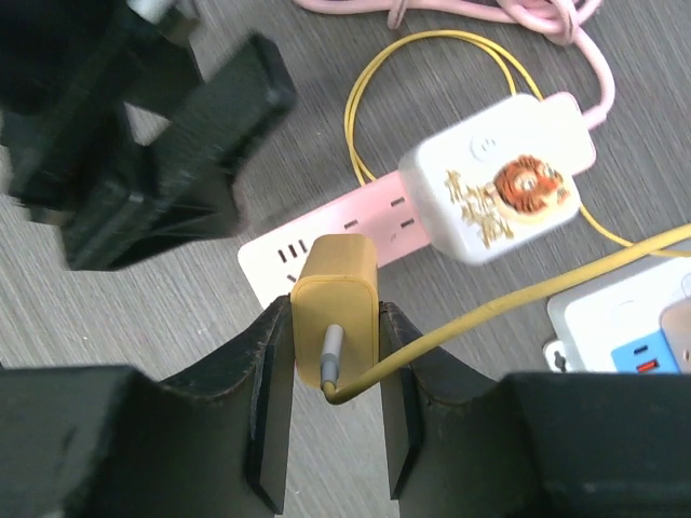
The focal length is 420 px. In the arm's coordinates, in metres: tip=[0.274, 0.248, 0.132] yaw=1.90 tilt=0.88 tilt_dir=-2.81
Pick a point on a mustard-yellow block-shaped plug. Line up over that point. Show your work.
Mustard-yellow block-shaped plug: pixel (335, 286)
Spot straight below the gripper: (339, 309)
Offset right in the picture ≈ -0.001 m
Offset up in the picture ≈ 0.009 m
Picture right, in the arm's axes = (cos(yaw), sin(yaw)) = (cos(1.90), sin(1.90)) = (-0.323, 0.946)
Picture up, in the arm's axes = (-sin(yaw), cos(yaw)) = (-0.946, -0.323)
Move = offset right × picture right + offset up × picture up = -0.001 × (-0.323, 0.946) + 0.009 × (-0.946, -0.323) = (-0.008, -0.004) m
New position = tip + move = (0.274, 0.248) + (-0.008, -0.004) = (0.266, 0.244) m
Distance to move = √((-0.008)² + (-0.004)²) = 0.009 m
Already lined up (within 0.02 m)? 0.009 < 0.02, so yes
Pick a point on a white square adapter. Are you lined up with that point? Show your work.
White square adapter: pixel (497, 178)
Spot straight below the gripper: (339, 309)
Offset right in the picture ≈ 0.063 m
Offset up in the picture ≈ 0.050 m
Picture right, in the arm's axes = (cos(yaw), sin(yaw)) = (cos(1.90), sin(1.90)) = (-0.323, 0.946)
Picture up, in the arm's axes = (-sin(yaw), cos(yaw)) = (-0.946, -0.323)
Move = offset right × picture right + offset up × picture up = 0.063 × (-0.323, 0.946) + 0.050 × (-0.946, -0.323) = (-0.068, 0.043) m
New position = tip + move = (0.274, 0.248) + (-0.068, 0.043) = (0.206, 0.291) m
Distance to move = √((-0.068)² + 0.043²) = 0.080 m
Lined up (within 0.02 m)? 0.080 ≥ 0.02, so no
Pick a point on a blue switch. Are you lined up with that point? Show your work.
Blue switch: pixel (639, 354)
Spot straight below the gripper: (339, 309)
Offset right in the picture ≈ 0.164 m
Offset up in the picture ≈ -0.035 m
Picture right, in the arm's axes = (cos(yaw), sin(yaw)) = (cos(1.90), sin(1.90)) = (-0.323, 0.946)
Picture up, in the arm's axes = (-sin(yaw), cos(yaw)) = (-0.946, -0.323)
Move = offset right × picture right + offset up × picture up = 0.164 × (-0.323, 0.946) + (-0.035) × (-0.946, -0.323) = (-0.020, 0.166) m
New position = tip + move = (0.274, 0.248) + (-0.020, 0.166) = (0.254, 0.414) m
Distance to move = √((-0.020)² + 0.166²) = 0.167 m
Lined up (within 0.02 m)? 0.167 ≥ 0.02, so no
